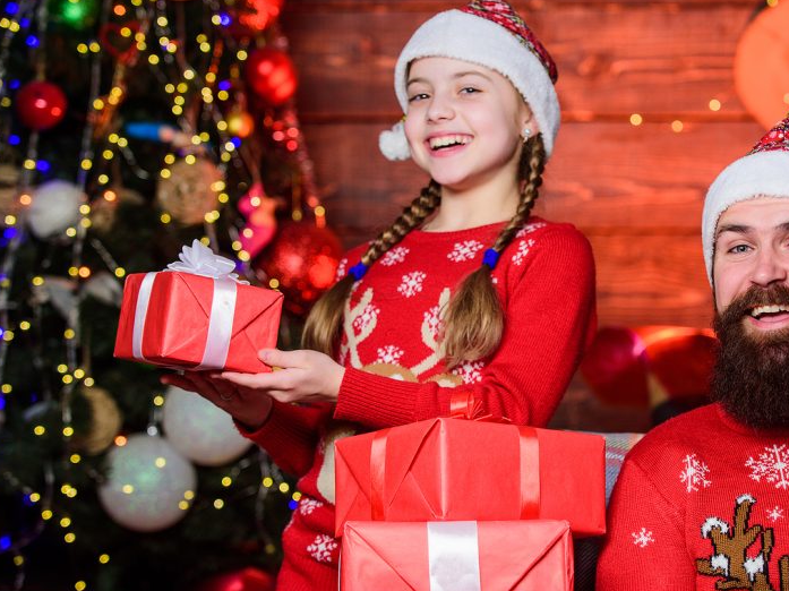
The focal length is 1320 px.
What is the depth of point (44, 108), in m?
3.375
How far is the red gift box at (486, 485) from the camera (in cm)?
160.2
